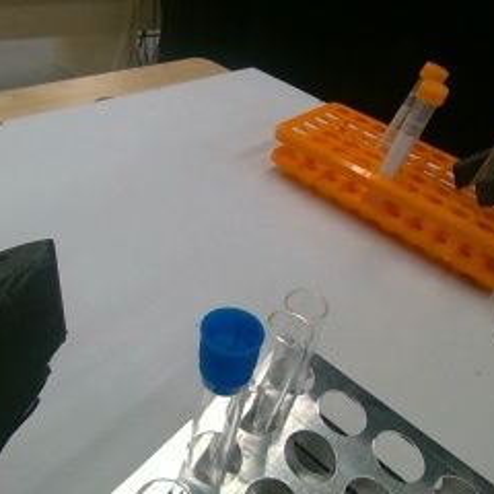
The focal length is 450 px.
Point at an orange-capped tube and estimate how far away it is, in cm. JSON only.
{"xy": [433, 91], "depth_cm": 32.6}
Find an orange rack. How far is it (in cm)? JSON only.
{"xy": [470, 235], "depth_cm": 34.4}
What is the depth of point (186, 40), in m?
1.466
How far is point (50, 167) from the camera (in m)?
0.377
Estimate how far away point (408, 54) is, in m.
1.075
